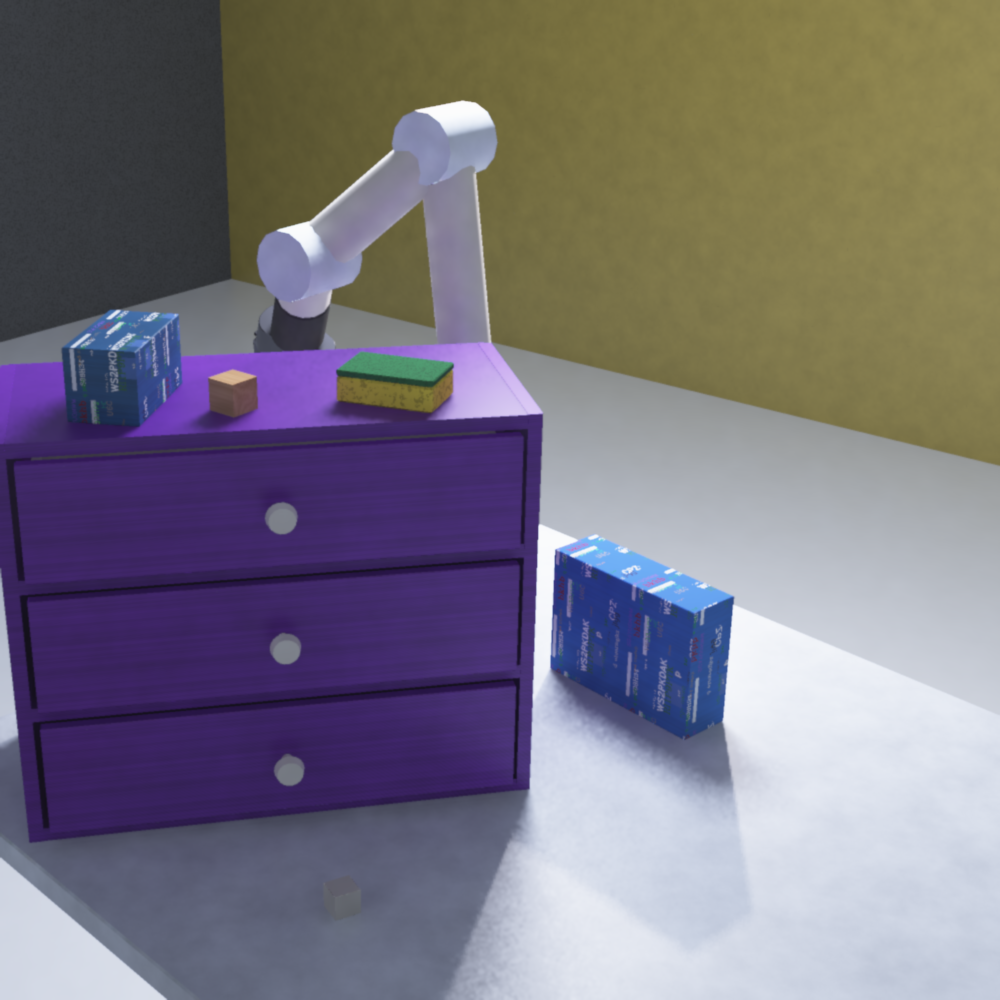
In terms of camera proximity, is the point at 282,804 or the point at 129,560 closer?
the point at 129,560

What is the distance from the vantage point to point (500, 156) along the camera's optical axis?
18.083 feet

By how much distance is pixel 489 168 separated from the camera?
5.55 m

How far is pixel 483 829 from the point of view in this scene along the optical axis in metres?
1.54

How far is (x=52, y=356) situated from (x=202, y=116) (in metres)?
1.22

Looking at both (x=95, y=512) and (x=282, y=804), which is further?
(x=282, y=804)

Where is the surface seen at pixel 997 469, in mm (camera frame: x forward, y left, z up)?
(4744, -1455, 89)

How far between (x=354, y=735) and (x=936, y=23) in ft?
11.82

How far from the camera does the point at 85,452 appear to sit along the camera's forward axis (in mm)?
1374

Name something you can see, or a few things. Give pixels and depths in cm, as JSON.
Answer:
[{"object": "box", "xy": [122, 368], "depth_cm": 138.0}]

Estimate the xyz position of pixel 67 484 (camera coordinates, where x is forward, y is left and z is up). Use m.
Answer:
(1.369, 0.365, 0.013)

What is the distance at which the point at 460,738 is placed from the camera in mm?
1553

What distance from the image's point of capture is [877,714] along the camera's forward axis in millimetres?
1759

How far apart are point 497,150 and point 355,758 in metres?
4.23

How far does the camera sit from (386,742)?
1.54m

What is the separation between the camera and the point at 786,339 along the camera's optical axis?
16.626 feet

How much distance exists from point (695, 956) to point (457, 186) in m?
0.86

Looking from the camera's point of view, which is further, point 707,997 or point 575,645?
point 575,645
